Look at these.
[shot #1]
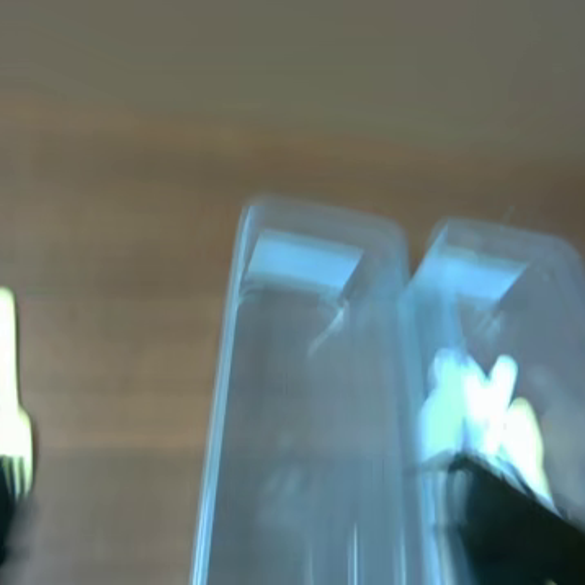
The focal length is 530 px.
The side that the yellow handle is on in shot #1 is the left.
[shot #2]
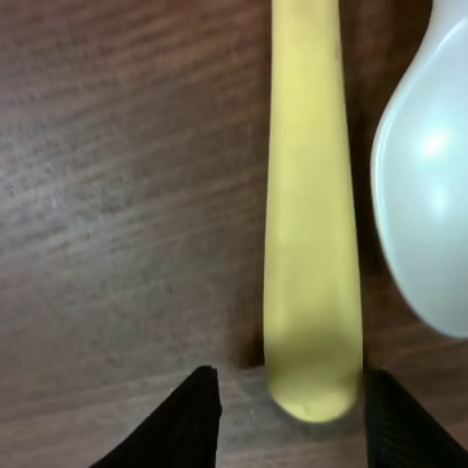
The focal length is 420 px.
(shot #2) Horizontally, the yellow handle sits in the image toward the right.
